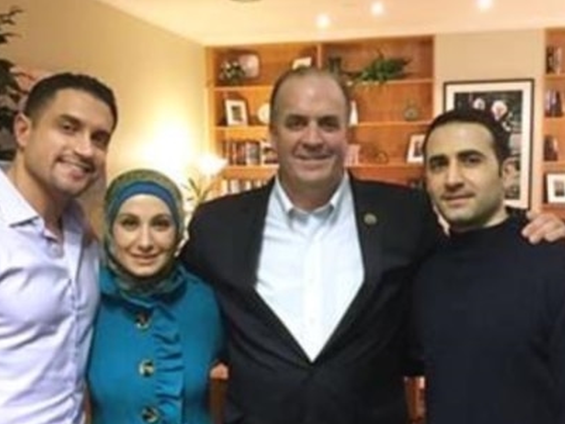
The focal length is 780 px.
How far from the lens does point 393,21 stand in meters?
5.88

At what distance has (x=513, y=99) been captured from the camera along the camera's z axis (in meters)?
5.85

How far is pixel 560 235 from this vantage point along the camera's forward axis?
4.88 feet

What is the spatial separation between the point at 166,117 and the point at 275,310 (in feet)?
14.4

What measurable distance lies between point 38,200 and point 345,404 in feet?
2.44

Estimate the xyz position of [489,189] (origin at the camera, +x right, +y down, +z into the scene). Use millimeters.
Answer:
(405, -44, 1503)

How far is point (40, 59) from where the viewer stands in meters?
4.22

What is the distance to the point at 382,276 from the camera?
5.39 feet

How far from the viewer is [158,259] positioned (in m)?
1.62

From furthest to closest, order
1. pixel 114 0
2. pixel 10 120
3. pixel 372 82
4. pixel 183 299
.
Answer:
pixel 372 82, pixel 114 0, pixel 10 120, pixel 183 299

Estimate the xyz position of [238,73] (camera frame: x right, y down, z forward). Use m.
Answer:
(-0.36, -1.16, 6.62)

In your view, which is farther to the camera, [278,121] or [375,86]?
[375,86]

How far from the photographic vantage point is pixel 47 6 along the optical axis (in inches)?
170

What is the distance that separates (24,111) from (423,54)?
5.09 metres

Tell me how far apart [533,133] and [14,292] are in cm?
505

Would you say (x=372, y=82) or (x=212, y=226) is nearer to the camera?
(x=212, y=226)

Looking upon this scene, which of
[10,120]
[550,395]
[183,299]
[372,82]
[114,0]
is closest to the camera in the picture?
[550,395]

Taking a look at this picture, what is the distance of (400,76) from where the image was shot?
624 centimetres

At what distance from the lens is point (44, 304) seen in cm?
147

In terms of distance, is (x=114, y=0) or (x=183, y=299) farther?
(x=114, y=0)

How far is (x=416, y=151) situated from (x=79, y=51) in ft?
9.07

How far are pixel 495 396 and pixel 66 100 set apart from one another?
993 mm

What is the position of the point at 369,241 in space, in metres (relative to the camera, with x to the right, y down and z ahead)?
(0.19, 0.06, 1.69)
